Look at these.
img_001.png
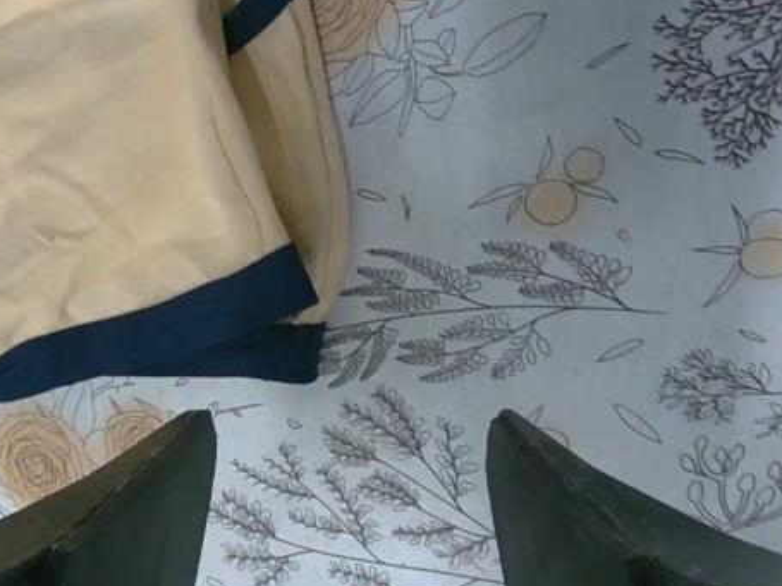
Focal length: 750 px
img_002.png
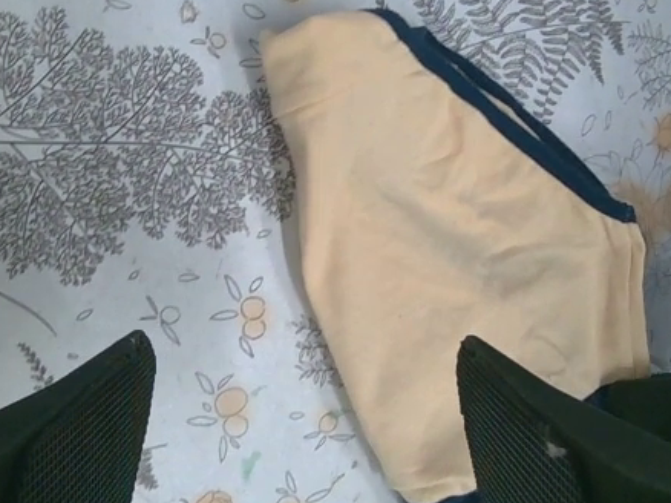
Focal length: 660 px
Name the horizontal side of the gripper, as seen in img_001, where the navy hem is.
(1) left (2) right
(1)
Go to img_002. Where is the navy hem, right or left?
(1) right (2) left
(1)
